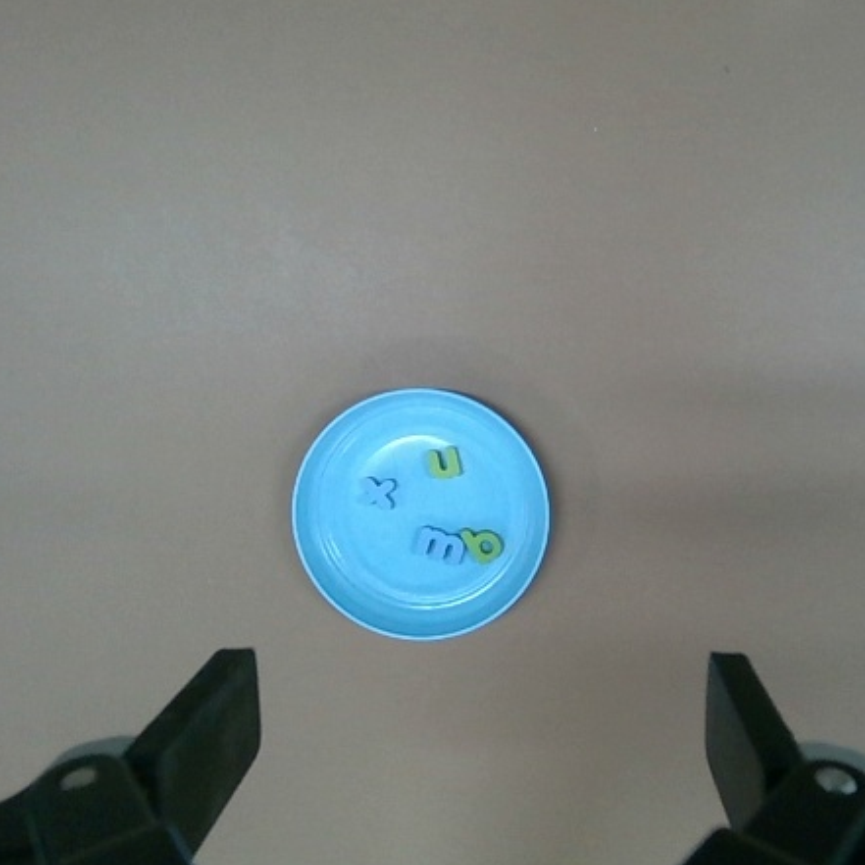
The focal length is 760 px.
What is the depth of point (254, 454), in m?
0.610
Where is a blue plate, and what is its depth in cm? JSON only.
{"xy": [344, 542], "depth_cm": 61.1}
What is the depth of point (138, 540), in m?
0.616
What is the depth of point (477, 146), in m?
0.586
